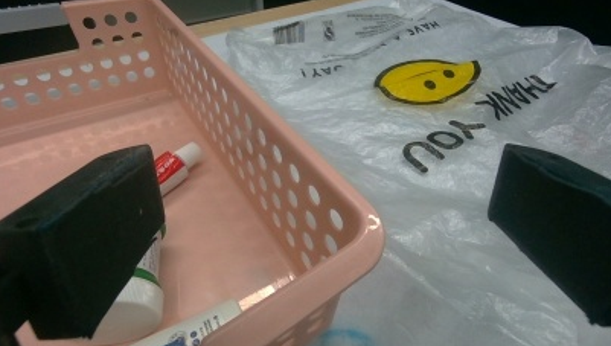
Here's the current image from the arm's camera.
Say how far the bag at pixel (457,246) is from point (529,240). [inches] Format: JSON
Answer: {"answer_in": 5.5}
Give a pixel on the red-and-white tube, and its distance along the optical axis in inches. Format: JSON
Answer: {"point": [172, 166], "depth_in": 8.5}
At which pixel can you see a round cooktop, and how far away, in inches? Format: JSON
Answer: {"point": null, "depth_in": null}
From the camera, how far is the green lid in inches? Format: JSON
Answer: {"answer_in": null}
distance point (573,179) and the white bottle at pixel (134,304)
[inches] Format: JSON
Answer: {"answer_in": 6.0}
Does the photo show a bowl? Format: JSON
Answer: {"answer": false}
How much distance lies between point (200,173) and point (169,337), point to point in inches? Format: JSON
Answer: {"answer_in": 5.0}
